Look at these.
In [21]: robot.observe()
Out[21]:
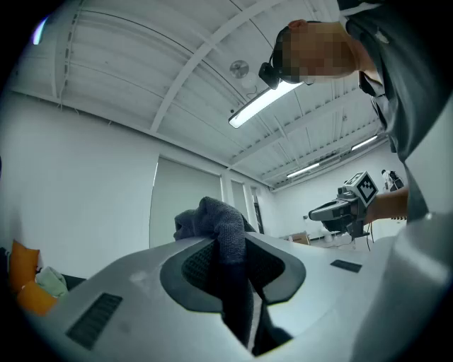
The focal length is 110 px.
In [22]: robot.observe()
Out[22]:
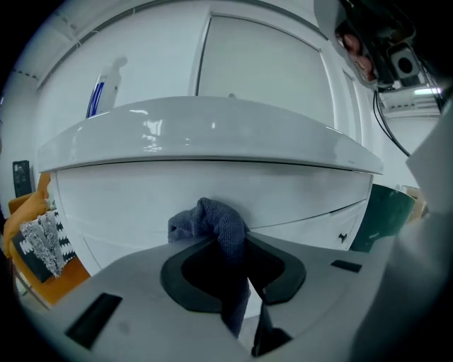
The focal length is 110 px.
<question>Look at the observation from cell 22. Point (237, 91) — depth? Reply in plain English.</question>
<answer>Roughly 2 feet from the viewpoint.</answer>
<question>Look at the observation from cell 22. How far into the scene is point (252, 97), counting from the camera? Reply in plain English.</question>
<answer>2 feet, roughly.</answer>
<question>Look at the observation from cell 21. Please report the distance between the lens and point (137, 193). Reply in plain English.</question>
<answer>Maybe 4 feet.</answer>
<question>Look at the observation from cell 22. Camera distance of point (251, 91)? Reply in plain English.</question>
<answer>About 2 feet.</answer>
